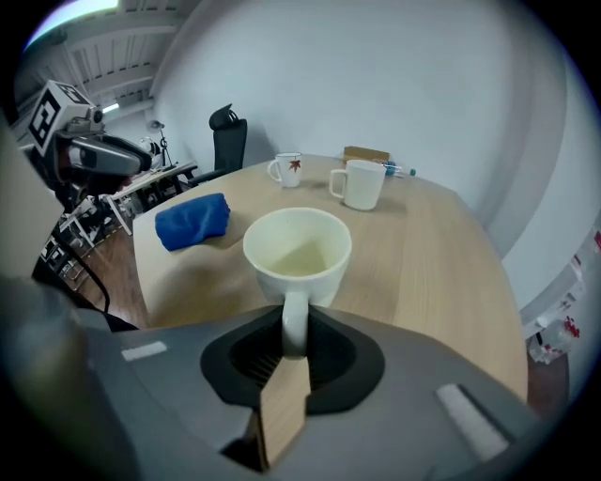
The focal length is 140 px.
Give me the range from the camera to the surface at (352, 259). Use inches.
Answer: Around 7.9 in.
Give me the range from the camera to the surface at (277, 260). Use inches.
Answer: Around 5.9 in.
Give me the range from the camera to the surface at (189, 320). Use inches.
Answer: Around 5.0 in.
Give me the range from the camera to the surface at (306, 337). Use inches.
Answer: Around 3.2 in.
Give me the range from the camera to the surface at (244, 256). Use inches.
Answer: Around 8.2 in.
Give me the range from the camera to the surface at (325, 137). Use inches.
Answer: Around 29.7 in.
